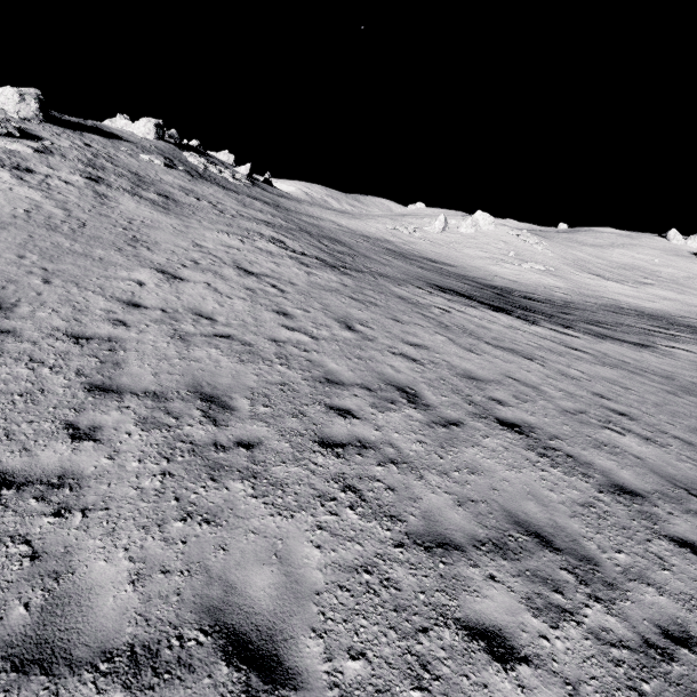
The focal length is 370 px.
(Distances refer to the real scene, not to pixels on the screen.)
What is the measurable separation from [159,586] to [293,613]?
1335 millimetres

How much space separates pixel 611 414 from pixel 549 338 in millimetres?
6827

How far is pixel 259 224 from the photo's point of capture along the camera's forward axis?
1006 inches

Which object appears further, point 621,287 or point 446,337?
point 621,287

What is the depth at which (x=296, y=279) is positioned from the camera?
50.1 ft

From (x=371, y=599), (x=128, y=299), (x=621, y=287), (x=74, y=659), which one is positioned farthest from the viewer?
(x=621, y=287)

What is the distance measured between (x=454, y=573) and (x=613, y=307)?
3471 cm

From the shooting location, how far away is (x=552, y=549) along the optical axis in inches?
192

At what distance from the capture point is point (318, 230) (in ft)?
107

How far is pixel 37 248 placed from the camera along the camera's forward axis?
39.0 ft

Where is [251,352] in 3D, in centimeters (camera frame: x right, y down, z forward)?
(-224, 10, 855)

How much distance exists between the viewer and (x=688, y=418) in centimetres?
1020

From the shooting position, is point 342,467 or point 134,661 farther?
point 342,467

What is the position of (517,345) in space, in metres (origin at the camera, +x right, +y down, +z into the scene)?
(6.33, -0.10, 13.64)

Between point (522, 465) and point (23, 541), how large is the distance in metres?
7.04

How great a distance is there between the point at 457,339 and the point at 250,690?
11.2 meters

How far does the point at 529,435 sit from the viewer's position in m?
7.53

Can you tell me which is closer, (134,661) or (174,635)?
(134,661)

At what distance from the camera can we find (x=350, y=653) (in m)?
3.33

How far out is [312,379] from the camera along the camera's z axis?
793 centimetres

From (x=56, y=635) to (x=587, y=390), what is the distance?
40.4 ft

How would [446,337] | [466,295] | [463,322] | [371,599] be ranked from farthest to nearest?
[466,295]
[463,322]
[446,337]
[371,599]

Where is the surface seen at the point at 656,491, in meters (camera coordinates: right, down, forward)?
(5.62, 2.62, 6.55)
